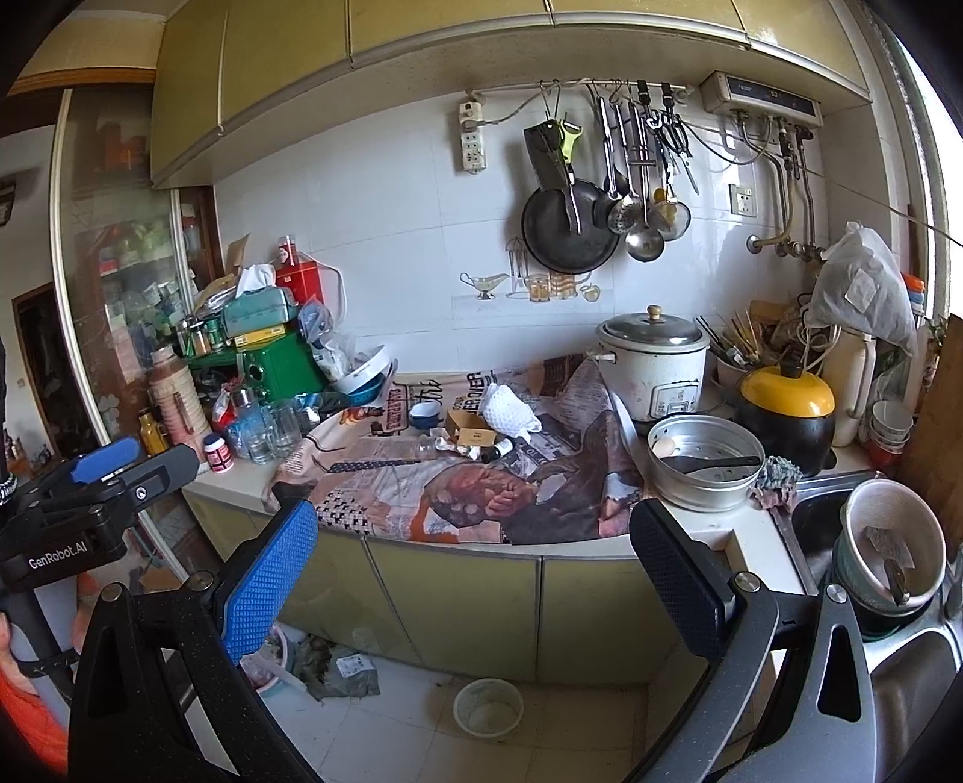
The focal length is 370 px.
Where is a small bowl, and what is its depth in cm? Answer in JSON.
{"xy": [426, 414], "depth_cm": 88.9}
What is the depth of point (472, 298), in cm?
98.3
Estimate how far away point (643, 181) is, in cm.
68.1
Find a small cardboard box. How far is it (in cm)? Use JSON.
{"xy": [466, 427], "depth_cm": 71.6}
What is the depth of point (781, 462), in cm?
47.3
